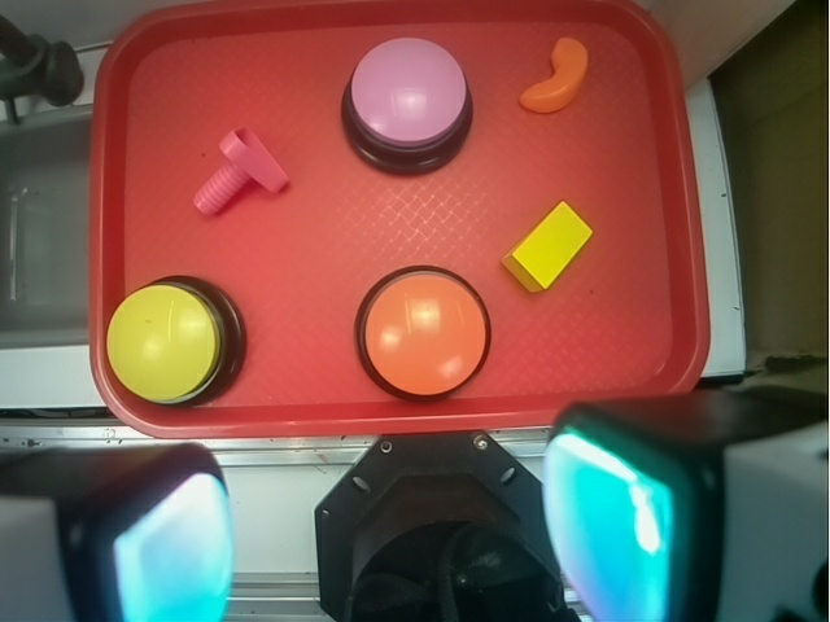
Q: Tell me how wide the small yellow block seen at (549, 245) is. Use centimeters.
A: 3.1 cm.
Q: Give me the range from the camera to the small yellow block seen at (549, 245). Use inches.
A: 10.6 in.
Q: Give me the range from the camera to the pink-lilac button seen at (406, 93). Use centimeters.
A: 25.9 cm.
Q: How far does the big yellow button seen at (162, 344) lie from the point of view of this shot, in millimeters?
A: 247 mm.
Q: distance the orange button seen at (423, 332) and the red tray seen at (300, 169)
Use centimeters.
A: 14.3 cm.
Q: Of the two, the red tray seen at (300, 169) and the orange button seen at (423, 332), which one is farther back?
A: The red tray.
